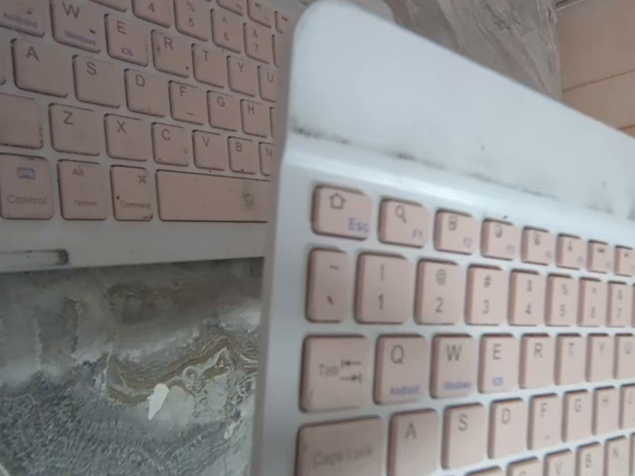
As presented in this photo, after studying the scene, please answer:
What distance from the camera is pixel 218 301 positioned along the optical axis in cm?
20.9

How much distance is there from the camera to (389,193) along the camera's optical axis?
101 millimetres

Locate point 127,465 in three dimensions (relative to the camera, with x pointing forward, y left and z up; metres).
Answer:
(0.174, 0.069, -0.079)

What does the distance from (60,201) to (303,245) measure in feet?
0.36

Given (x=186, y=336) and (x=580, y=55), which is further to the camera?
(x=580, y=55)

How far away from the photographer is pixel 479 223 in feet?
0.38

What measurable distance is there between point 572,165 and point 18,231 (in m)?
0.17

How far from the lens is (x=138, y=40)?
18.8cm

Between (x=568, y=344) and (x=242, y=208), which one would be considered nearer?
(x=568, y=344)

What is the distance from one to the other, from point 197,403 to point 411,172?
14.1 cm

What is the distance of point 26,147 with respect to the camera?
15.9 centimetres

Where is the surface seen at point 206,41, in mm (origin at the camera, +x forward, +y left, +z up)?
(209, 46, 78)

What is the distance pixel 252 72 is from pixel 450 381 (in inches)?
6.59

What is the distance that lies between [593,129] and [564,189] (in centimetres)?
2.5

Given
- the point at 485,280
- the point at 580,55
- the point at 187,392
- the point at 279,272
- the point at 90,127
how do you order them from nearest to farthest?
the point at 279,272 < the point at 485,280 < the point at 90,127 < the point at 187,392 < the point at 580,55

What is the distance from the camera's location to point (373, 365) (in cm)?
9.7

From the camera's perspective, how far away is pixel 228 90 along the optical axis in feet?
0.70

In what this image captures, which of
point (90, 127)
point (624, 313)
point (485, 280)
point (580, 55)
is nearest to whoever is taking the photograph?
point (485, 280)

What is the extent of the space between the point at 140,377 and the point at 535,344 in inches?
5.64

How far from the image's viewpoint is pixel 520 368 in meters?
0.12

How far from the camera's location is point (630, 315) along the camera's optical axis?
0.15 m

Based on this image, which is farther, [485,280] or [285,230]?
[485,280]

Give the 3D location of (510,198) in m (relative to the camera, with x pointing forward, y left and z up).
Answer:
(0.121, -0.053, 0.010)
